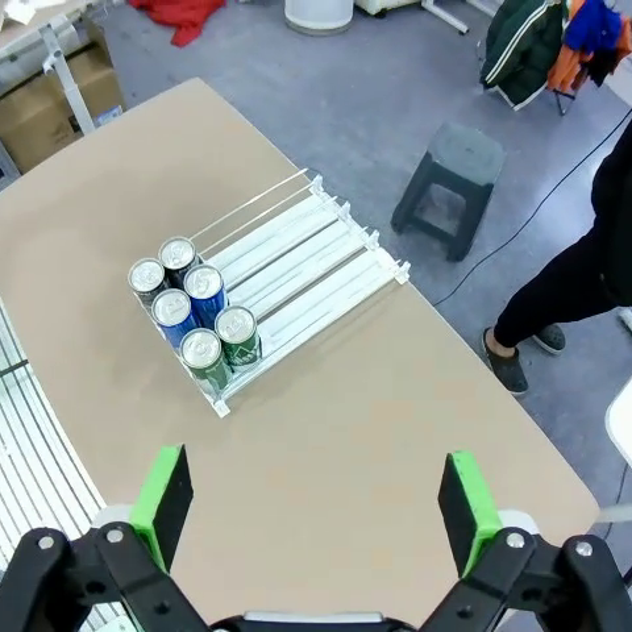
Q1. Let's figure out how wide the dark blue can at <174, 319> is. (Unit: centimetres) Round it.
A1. 5 cm wide.

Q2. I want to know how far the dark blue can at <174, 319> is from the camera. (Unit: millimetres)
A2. I'd say 589 mm.

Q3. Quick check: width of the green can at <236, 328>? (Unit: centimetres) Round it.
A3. Probably around 5 cm.

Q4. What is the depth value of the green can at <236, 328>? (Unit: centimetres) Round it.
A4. Roughly 59 cm.

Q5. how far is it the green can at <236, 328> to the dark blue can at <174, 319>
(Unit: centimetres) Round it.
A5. Approximately 8 cm.

